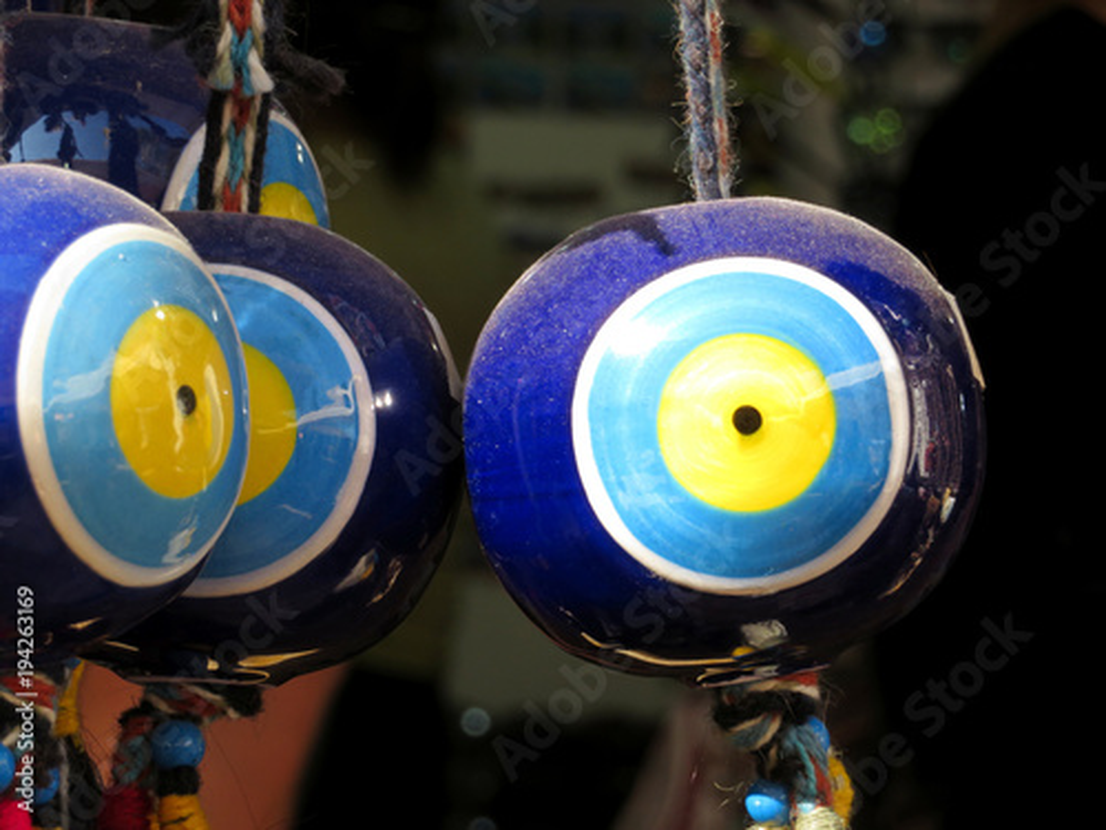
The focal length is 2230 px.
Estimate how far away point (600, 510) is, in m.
0.341
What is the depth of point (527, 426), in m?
0.346
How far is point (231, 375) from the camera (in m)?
0.333
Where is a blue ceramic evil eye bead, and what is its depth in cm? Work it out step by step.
Location: (722, 439)
Edge pixels: (470, 492), (978, 381)
Size in the image = sqrt((978 - 470)^2 + (492 - 381)^2) = 520 px
Real size: about 8.0 cm
Distance = focal length * real size / size in the image = 2230 * 8.0 / 520 = 34.3 cm
